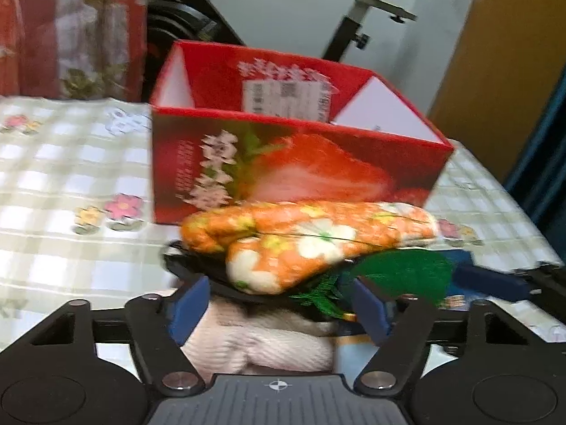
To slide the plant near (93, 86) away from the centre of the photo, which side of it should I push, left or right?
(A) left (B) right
B
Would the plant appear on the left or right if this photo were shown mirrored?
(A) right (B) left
A
